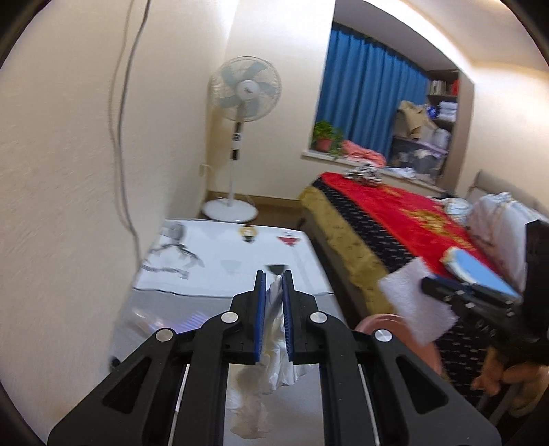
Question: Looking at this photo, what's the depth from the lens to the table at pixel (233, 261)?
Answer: 0.56 metres

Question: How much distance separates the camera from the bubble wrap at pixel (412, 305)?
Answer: 0.17 metres

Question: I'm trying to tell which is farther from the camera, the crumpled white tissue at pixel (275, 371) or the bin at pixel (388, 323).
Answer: the bin

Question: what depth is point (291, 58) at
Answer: 1.26 metres

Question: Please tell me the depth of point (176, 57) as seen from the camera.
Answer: 0.42 metres

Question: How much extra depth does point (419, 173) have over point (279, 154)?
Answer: 0.35 metres

